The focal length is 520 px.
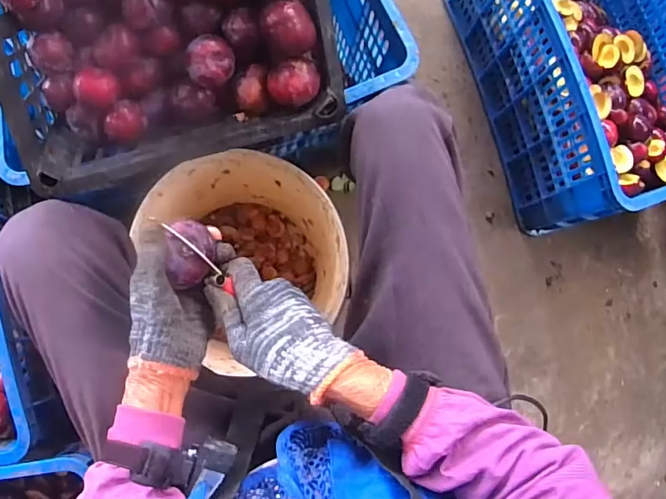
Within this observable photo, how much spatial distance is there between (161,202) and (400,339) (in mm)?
335

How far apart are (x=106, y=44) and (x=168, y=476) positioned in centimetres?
42.3

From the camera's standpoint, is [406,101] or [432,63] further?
[432,63]

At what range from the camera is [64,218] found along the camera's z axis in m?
0.444

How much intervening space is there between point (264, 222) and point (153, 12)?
0.445 metres

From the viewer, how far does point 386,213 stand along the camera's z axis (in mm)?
468

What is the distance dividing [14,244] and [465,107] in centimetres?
80.9

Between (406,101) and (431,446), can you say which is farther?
(406,101)

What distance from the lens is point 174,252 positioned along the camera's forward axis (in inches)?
16.11

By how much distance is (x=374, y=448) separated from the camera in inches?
15.96

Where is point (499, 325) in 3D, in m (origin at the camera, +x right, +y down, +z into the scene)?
(0.312, 0.140, 0.915)

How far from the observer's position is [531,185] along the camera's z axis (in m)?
0.869

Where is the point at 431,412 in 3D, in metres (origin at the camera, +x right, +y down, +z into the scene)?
(0.080, 0.122, 0.379)

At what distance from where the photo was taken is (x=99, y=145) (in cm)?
52.8

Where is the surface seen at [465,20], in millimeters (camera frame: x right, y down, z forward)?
(282, -429, 921)

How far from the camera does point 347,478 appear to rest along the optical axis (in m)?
0.396

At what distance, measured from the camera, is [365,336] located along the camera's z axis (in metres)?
0.505

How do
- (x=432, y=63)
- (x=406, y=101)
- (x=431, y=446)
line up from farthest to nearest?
(x=432, y=63), (x=406, y=101), (x=431, y=446)

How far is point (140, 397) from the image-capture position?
382 mm

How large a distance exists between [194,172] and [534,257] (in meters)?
0.655

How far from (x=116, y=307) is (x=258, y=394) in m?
0.166

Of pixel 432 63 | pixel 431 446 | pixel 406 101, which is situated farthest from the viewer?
pixel 432 63
